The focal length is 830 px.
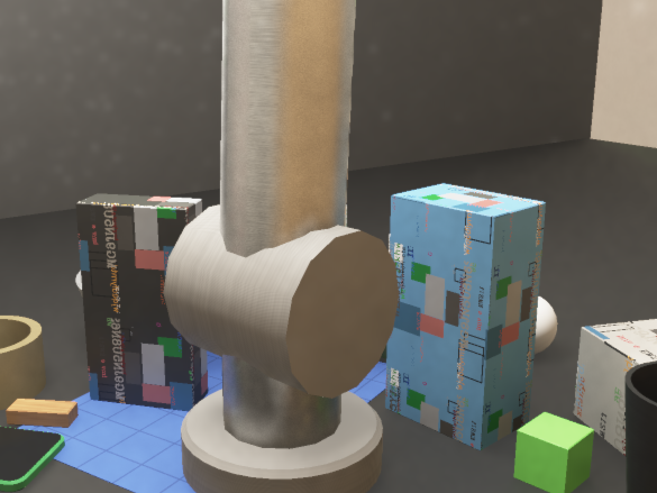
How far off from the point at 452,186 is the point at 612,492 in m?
0.244

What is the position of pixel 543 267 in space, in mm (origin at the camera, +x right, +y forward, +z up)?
(263, 1036, -26)

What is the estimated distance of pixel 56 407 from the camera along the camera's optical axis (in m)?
0.633

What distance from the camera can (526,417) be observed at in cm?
64.5

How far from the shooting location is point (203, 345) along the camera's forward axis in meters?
0.554

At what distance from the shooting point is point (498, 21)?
70.56 inches

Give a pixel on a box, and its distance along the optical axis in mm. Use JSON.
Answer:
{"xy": [464, 310], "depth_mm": 593}

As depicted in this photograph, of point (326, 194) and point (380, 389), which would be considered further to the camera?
point (380, 389)

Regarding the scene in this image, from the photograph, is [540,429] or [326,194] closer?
[326,194]

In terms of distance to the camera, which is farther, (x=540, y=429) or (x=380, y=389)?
(x=380, y=389)

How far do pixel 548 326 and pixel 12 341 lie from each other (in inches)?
18.65

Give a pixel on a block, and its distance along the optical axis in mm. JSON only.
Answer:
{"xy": [554, 454], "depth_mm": 549}

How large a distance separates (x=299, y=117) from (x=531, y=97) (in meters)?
1.527

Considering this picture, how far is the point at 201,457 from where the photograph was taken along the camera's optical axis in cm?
52.9

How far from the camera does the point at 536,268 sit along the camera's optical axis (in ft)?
2.004

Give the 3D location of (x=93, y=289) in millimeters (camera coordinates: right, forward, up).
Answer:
(-184, 645, -33)

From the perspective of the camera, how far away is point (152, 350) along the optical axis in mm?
649

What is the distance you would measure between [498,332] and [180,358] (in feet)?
0.794

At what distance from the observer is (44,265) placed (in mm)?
1027
